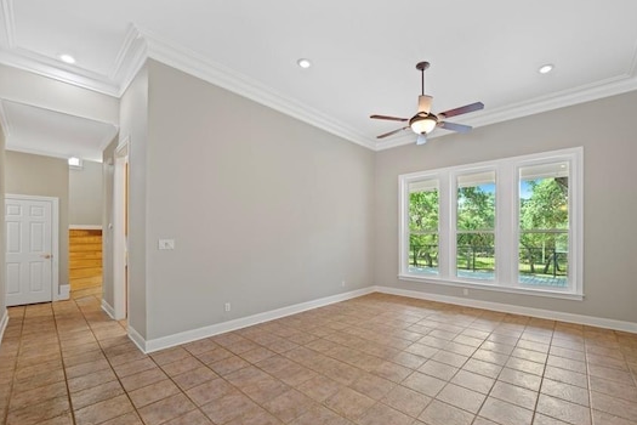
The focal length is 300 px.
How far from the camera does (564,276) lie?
4.22 metres

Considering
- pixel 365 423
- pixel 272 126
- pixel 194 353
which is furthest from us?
pixel 272 126

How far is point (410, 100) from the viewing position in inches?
183

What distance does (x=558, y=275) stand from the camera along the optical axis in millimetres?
4286

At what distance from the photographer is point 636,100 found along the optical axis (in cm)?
373

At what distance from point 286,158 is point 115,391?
348 cm

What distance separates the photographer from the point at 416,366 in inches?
111

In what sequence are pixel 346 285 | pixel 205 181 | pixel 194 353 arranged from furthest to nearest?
pixel 346 285, pixel 205 181, pixel 194 353

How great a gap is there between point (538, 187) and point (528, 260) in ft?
3.80

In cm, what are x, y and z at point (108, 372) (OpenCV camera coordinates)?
(-194, 150, 288)

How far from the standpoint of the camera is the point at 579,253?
159 inches

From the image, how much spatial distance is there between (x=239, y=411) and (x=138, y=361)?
60.2 inches

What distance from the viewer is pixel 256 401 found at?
2302mm

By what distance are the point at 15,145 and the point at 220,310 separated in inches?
199

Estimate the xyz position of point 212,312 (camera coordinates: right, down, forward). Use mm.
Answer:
(-1302, 1265, 3815)

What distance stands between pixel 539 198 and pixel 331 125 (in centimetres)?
364

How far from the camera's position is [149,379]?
2.71 m

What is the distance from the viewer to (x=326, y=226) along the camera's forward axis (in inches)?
215

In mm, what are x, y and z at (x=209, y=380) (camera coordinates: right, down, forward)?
(-948, 1486, 2649)

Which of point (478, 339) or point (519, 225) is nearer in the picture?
point (478, 339)

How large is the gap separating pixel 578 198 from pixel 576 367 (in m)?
2.53

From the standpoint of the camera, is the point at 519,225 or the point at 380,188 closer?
the point at 519,225

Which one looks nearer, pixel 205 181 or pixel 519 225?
pixel 205 181
